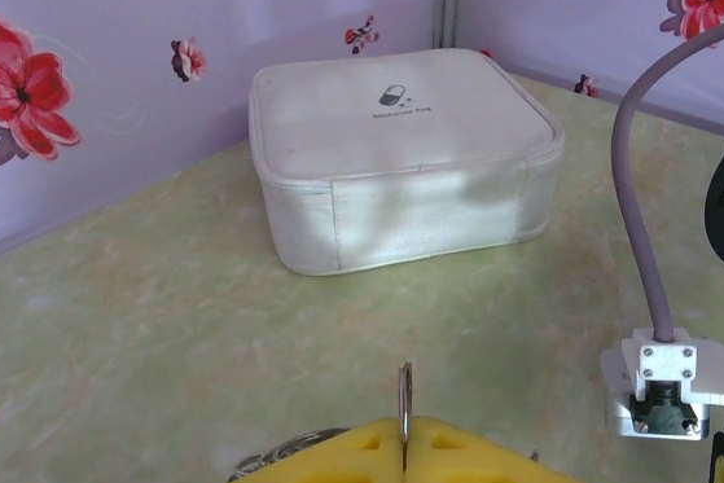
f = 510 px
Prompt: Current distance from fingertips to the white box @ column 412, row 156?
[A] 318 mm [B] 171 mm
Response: A

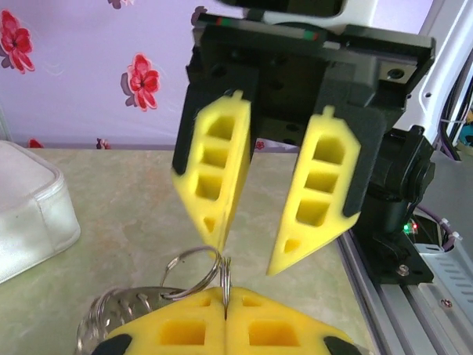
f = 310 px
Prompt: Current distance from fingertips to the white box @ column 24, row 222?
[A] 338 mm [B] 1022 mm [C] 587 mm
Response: A

